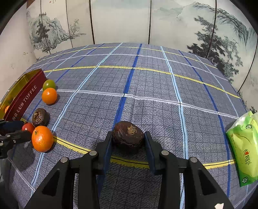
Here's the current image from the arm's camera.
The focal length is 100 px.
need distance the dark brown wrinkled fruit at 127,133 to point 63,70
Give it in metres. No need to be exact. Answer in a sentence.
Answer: My estimate is 0.32 m.
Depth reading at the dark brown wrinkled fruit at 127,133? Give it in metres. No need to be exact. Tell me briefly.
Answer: About 0.10 m from the camera.
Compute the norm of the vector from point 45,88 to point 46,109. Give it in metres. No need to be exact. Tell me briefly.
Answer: Best guess: 0.06 m.
